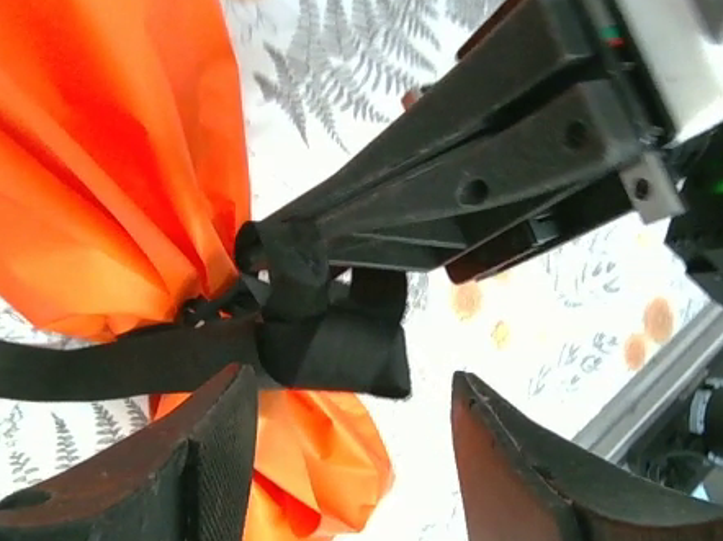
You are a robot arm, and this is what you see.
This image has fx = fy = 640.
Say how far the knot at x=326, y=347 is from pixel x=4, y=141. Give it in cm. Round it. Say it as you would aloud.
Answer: Fourteen centimetres.
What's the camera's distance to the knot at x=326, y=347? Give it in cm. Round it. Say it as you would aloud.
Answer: Twenty-one centimetres.
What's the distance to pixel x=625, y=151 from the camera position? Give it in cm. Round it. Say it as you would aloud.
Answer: Seventeen centimetres.
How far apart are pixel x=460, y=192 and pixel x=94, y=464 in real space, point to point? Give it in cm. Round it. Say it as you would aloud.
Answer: Thirteen centimetres.
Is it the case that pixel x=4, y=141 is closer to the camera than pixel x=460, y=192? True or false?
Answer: False.
